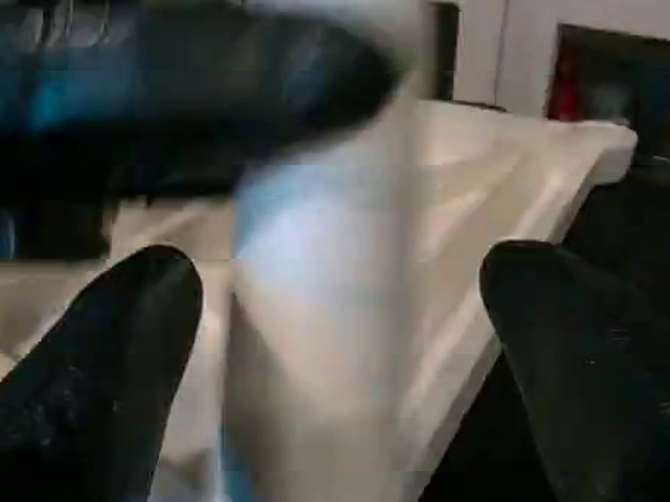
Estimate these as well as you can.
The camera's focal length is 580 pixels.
Query: is point (420, 339) behind point (177, 451) depth-wise
(yes/no)
Result: yes
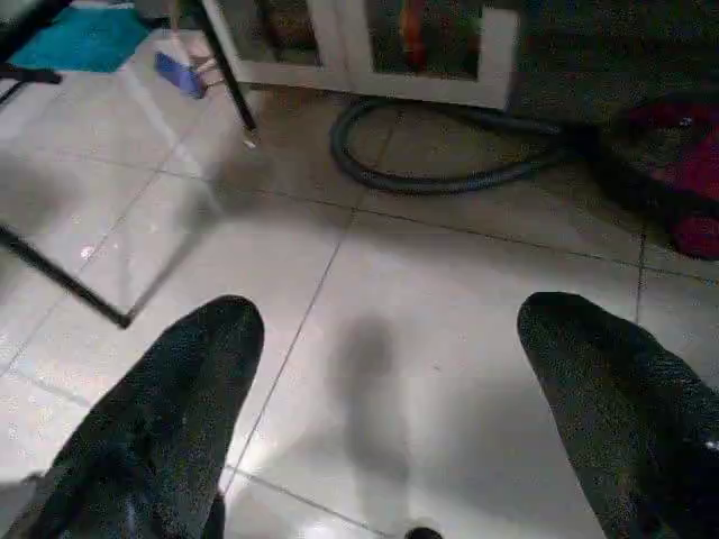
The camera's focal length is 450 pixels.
Query: is point (82, 408) behind point (697, 362) depth-wise
(yes/no)
Result: yes
